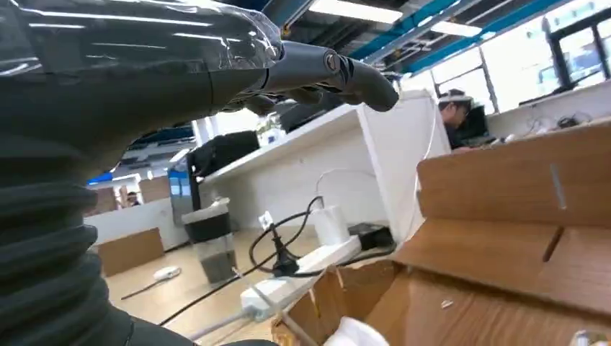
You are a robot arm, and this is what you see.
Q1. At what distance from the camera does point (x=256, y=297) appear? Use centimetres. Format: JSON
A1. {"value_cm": 45.6}

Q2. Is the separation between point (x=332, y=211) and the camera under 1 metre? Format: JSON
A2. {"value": true}

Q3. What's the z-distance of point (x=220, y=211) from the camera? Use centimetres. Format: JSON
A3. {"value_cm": 76.0}

